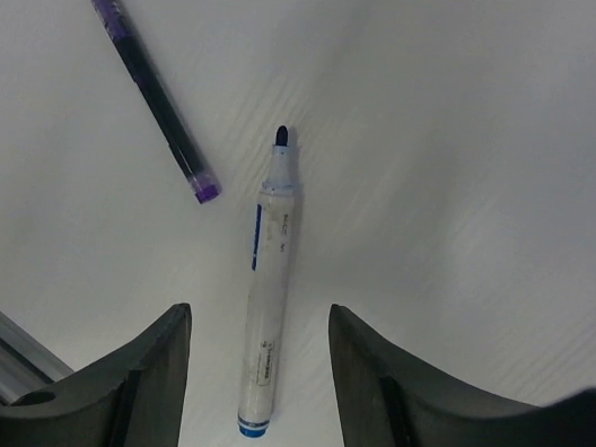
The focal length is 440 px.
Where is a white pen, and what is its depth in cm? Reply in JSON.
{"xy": [277, 196], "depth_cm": 17.6}
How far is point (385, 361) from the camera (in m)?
0.094
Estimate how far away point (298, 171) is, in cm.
18.3
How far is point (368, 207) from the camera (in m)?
0.178
